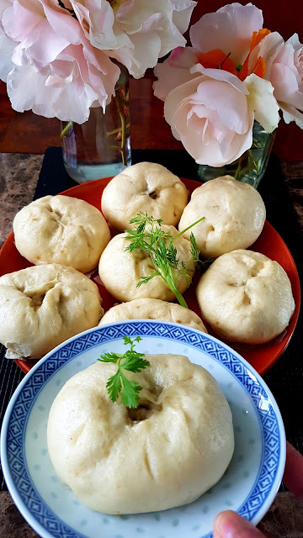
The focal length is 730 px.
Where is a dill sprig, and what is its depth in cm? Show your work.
Pixel: (161, 251)
Endpoints: (136, 215), (188, 307)
Span in the image = √((188 - 136)² + (307 - 215)²) = 106 px
Actual span ≈ 8.8 cm
Distance = focal length · actual span / span in the image = 730 · 8.8 / 106 = 60.6 cm
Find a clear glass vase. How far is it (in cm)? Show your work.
Pixel: (100, 139)
Endpoints: (77, 181), (128, 75)
Span in the image = √((128 - 77)² + (181 - 75)²) = 118 px
Actual span ≈ 11.8 cm
Distance = focal length · actual span / span in the image = 730 · 11.8 / 118 = 73.0 cm
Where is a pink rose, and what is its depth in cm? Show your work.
Pixel: (211, 117)
Endpoints: (195, 77), (229, 163)
Span in the image = √((229 - 195)² + (163 - 77)²) = 92 px
Actual span ≈ 8.2 cm
Distance = focal length · actual span / span in the image = 730 · 8.2 / 92 = 65.1 cm
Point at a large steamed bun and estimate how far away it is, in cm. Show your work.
Pixel: (141, 437)
Endpoints: (49, 452), (231, 424)
Span in the image = √((231 - 49)² + (452 - 424)²) = 184 px
Actual span ≈ 11.4 cm
Distance = focal length · actual span / span in the image = 730 · 11.4 / 184 = 45.2 cm
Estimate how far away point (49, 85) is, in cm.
61.4
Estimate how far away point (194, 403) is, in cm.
45.7
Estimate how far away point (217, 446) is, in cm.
44.8
